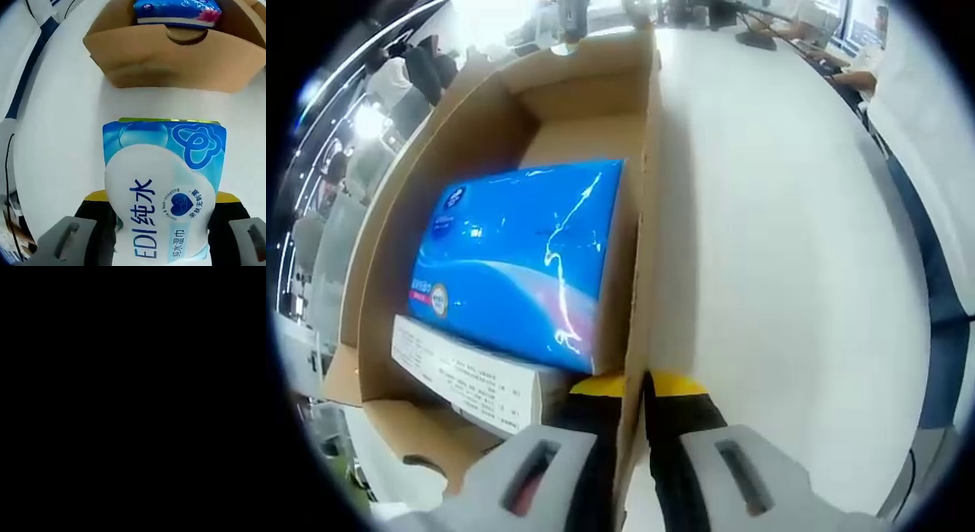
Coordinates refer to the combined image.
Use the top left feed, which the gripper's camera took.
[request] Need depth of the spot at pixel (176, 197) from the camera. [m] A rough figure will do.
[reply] That's 0.06 m.
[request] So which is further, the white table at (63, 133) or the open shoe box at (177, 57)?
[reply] The white table is deeper.
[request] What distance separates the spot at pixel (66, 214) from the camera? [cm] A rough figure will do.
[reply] 16 cm or so.
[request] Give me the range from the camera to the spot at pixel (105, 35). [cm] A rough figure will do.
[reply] About 7 cm from the camera.
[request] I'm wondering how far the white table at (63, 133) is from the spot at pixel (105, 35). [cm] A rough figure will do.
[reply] It's about 15 cm.
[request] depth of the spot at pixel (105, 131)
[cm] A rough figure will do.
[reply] Close to 8 cm.
